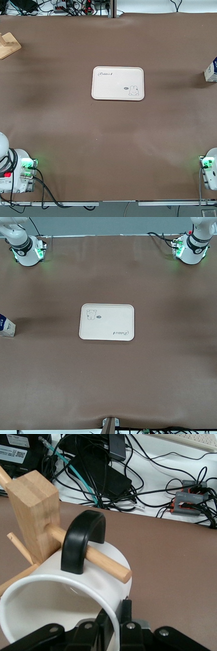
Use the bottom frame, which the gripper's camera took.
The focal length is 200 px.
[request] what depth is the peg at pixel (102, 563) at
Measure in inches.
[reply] From the viewpoint of this photo, the peg at pixel (102, 563) is 5.4 in away.
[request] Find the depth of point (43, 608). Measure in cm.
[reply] The distance between the lens and point (43, 608) is 19.5 cm.
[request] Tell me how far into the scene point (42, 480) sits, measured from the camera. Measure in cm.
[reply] Point (42, 480) has a depth from the camera of 15.1 cm.
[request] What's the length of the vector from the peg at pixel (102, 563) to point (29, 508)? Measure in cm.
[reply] The Euclidean distance from the peg at pixel (102, 563) to point (29, 508) measures 6.1 cm.
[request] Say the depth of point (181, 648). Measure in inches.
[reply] The distance between the lens and point (181, 648) is 3.7 in.
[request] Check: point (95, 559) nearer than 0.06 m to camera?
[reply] Nope.
